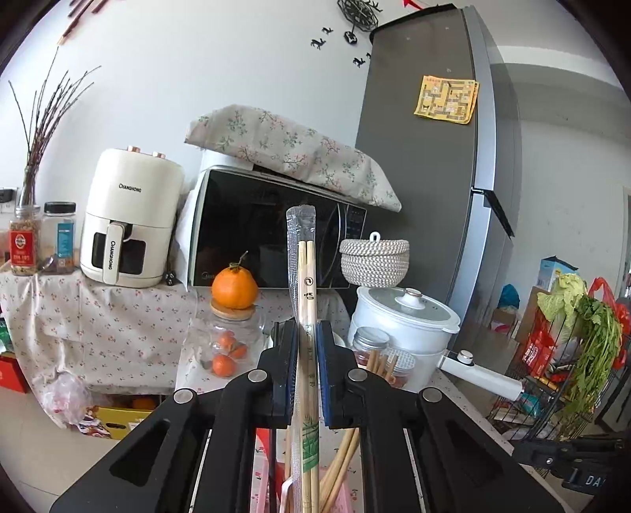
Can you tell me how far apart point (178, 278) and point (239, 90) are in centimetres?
64.8

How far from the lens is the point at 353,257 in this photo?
1.742 ft

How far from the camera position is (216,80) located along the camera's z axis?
58.7 cm

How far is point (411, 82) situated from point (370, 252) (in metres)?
0.796

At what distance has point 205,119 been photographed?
0.333 meters

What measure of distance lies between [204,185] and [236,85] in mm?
514

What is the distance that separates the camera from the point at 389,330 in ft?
1.310

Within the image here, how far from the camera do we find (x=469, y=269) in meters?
0.584

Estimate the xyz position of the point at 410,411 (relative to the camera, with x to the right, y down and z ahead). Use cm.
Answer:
(3.3, 4.7, 6.3)

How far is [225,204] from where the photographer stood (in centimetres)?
45.3

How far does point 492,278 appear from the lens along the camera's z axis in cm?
77.4

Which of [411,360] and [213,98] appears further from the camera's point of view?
[213,98]

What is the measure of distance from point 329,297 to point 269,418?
2.277 ft

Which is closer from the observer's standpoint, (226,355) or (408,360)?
(408,360)

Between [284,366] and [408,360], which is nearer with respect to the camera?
[284,366]

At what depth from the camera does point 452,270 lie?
0.627m

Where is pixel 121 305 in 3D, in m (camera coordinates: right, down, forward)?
(-0.403, 0.084, 0.402)
